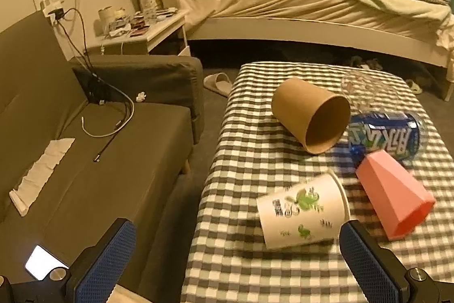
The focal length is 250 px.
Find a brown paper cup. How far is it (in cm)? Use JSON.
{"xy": [312, 113], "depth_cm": 29.2}
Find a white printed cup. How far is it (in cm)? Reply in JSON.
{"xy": [303, 214], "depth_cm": 21.3}
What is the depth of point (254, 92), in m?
0.455
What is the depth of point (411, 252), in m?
0.220
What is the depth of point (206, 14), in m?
1.315
